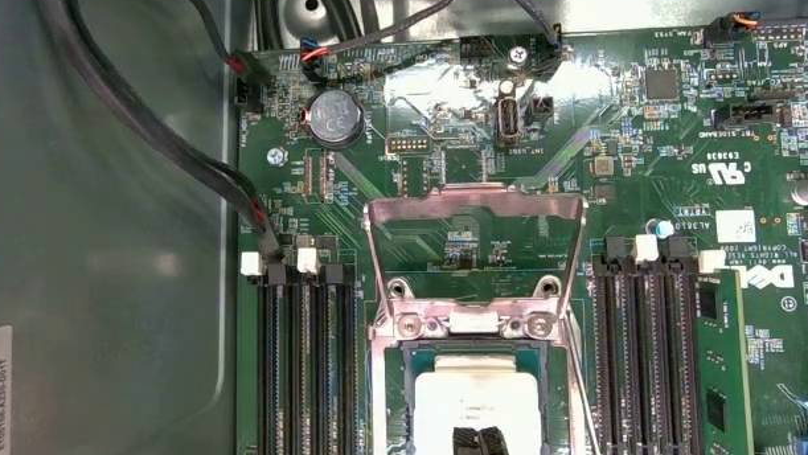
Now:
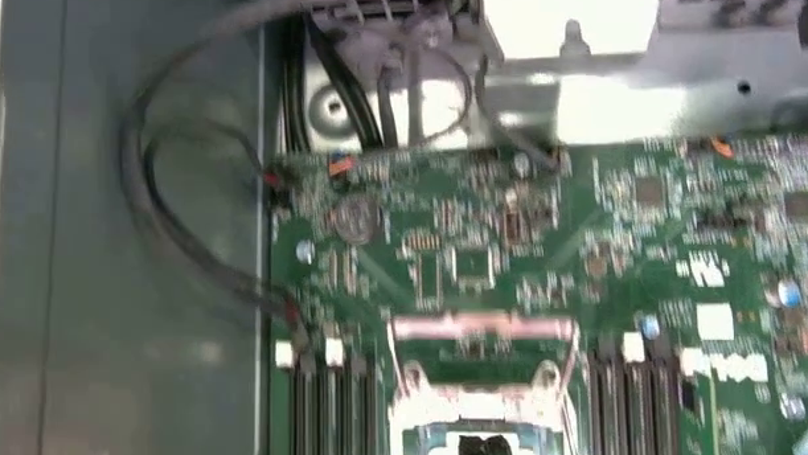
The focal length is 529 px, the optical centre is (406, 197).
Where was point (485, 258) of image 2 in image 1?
[478, 160]
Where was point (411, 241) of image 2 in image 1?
[396, 143]
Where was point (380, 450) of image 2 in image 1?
[360, 377]
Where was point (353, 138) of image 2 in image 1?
[332, 38]
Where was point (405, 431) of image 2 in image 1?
[387, 349]
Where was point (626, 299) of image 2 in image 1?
[635, 202]
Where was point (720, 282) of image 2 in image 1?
[740, 180]
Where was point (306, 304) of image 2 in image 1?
[277, 214]
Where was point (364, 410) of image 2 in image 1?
[342, 331]
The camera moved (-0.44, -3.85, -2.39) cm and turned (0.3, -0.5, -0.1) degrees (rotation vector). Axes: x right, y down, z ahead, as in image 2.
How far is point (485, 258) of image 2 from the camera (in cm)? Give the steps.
In image 1: (478, 160)
Lens distortion: small
Corrected for the turn = (478, 160) rotated by (-0.3, 0.5, 0.1) degrees = (483, 163)
Disparity in y = 163 - 258 = -95 px
Pixels from centre = 163 - 197 = -34 px
Depth = (focal length × move down - pixels from centre × move ahead) / disparity = (529 × (-3.85) - (-34) × (-2.39)) / (-95) = (-2036.65 - 81.26) / (-95) = -2117.91 / (-95) = 22.3 cm
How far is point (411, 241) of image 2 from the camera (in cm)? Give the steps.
In image 1: (396, 143)
Lens distortion: small
Corrected for the turn = (396, 143) rotated by (-0.3, 0.5, 0.1) degrees = (401, 146)
Disparity in y = 146 - 241 = -95 px
Pixels from centre = 146 - 197 = -51 px
Depth = (focal length × move down - pixels from centre × move ahead) / disparity = (529 × (-3.85) - (-51) × (-2.39)) / (-95) = (-2036.65 - 121.89) / (-95) = -2158.54 / (-95) = 22.7 cm
